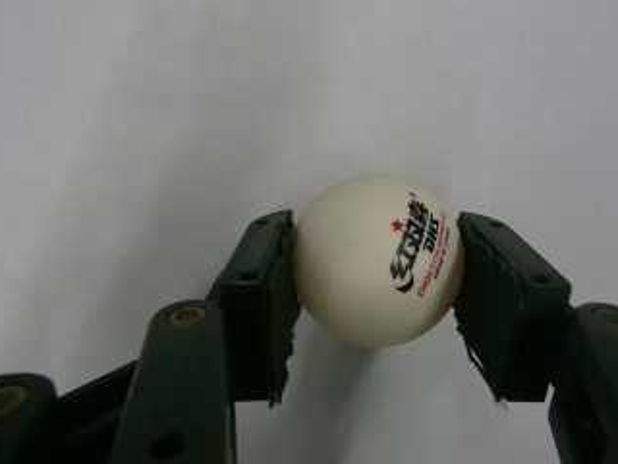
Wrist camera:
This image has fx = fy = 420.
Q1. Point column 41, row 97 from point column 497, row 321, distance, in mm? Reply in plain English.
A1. The distance of point column 41, row 97 from point column 497, row 321 is about 157 mm.

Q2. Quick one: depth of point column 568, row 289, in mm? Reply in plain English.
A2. The estimated depth of point column 568, row 289 from the camera is 69 mm.

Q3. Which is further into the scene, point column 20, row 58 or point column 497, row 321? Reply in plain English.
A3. Between point column 20, row 58 and point column 497, row 321, the one lying at greater depth is point column 20, row 58.

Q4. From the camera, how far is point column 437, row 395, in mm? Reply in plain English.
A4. From where the picture was taken, point column 437, row 395 is about 139 mm away.

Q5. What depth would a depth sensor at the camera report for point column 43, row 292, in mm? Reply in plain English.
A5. From the viewpoint of this photo, point column 43, row 292 is 144 mm away.

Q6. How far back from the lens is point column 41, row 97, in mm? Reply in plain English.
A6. Point column 41, row 97 appears at a camera distance of 147 mm.

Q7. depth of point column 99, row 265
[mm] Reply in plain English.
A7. The camera sees point column 99, row 265 at a depth of 144 mm.

